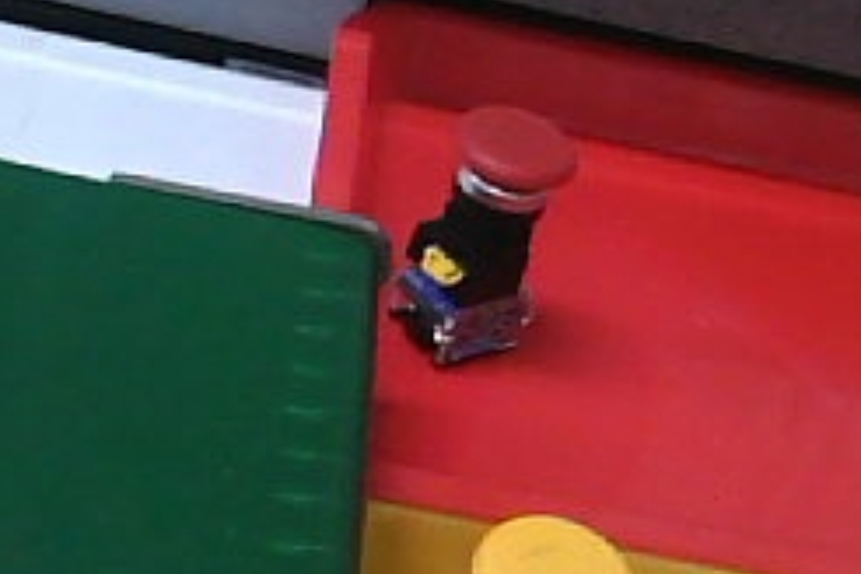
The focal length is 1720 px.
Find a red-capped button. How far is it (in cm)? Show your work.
Pixel: (519, 152)
Endpoints: (463, 148), (575, 148)
Apparent size = 575 - 463 = 112 px
Real size: about 3.4 cm
Depth = focal length * real size / apparent size = 1720 * 3.4 / 112 = 52.2 cm
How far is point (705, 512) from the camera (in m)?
0.511
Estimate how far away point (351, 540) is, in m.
0.389
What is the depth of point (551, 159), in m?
0.504
